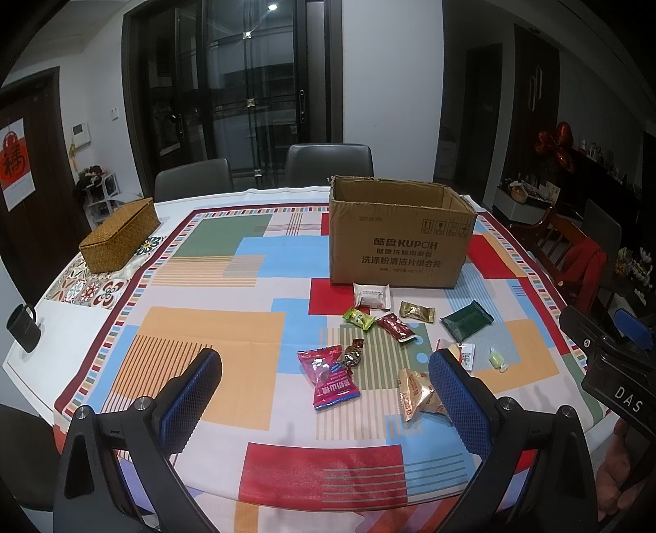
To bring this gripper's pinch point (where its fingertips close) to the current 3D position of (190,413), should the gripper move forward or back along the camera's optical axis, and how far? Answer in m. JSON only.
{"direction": "back", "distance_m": 0.057}

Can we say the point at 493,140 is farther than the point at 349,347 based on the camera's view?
Yes

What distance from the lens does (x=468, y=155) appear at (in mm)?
2698

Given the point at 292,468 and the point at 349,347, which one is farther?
the point at 349,347

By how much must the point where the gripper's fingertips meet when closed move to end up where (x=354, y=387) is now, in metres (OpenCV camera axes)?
(0.037, 0.098, 0.155)

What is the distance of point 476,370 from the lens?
0.296m

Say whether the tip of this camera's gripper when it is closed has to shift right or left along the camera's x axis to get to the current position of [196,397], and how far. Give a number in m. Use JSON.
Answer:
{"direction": "left", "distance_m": 0.049}

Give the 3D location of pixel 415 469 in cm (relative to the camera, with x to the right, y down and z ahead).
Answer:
(9.8, 20.8, 20.4)

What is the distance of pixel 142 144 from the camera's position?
1354 millimetres

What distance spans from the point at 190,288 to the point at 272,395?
0.275 m

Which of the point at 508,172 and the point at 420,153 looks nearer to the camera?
the point at 420,153

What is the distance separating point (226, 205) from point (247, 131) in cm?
101.5

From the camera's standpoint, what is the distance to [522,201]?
174.8 cm

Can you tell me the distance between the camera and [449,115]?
2.823 metres

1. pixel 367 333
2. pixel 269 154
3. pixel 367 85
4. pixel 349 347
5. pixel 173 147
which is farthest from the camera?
pixel 173 147

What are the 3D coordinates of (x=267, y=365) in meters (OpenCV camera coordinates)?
(-0.078, 0.116, 0.319)

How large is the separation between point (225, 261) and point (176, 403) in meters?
0.473

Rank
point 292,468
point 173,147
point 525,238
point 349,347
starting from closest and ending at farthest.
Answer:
point 292,468 → point 349,347 → point 525,238 → point 173,147

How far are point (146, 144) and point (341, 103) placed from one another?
1.510 metres

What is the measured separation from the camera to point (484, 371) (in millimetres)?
292

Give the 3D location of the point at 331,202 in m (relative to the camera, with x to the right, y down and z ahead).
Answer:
(0.009, -0.108, 0.348)

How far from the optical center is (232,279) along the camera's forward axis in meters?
0.457

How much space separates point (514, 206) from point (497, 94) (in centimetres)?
135.1

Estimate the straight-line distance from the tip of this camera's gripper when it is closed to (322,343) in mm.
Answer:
224

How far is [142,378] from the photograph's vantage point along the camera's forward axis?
28.4cm

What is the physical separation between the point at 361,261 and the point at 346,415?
0.235 meters

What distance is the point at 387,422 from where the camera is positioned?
25.4cm
